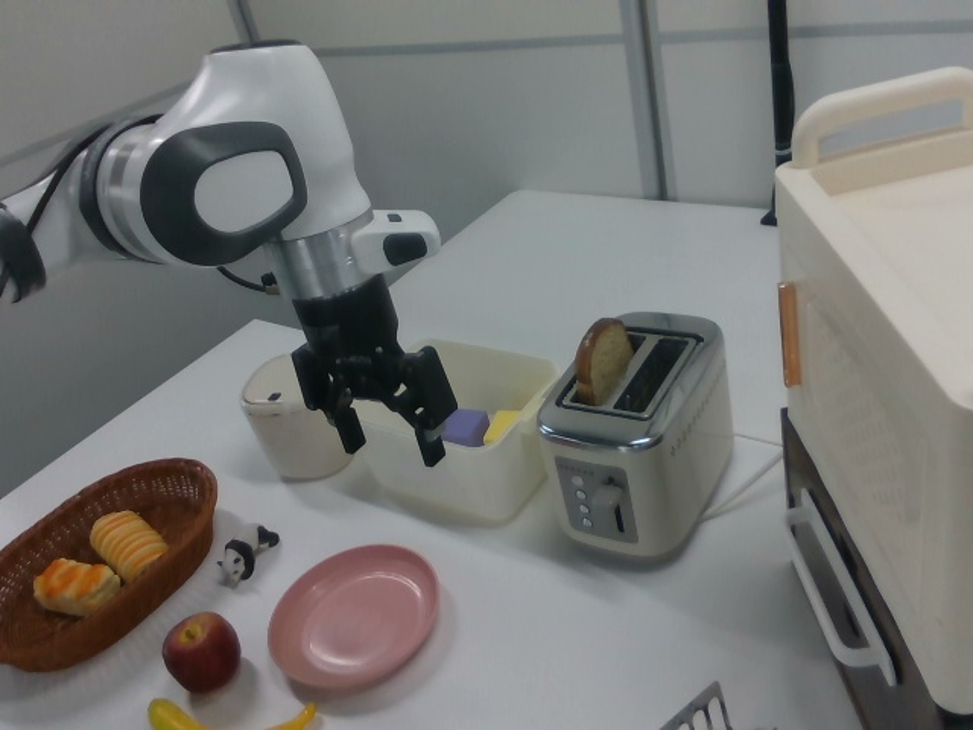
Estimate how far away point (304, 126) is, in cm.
63.8
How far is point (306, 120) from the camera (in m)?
0.638
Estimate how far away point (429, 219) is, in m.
0.712
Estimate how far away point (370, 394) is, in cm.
75.7
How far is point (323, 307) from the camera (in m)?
0.698
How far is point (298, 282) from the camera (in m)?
0.684
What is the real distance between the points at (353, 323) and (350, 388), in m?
0.082
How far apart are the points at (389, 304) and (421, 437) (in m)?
0.110
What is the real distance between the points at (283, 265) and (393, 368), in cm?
11.7
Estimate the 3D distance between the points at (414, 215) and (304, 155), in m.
0.108
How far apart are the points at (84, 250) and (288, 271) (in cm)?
14.3
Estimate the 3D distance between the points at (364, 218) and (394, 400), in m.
0.147
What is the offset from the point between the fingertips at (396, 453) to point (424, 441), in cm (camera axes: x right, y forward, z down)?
2.8, -4.6, -1.4
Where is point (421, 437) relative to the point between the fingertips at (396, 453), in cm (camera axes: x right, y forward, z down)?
2.6, -5.0, -1.8
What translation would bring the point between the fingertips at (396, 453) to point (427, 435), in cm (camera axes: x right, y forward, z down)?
3.1, -4.8, -1.9
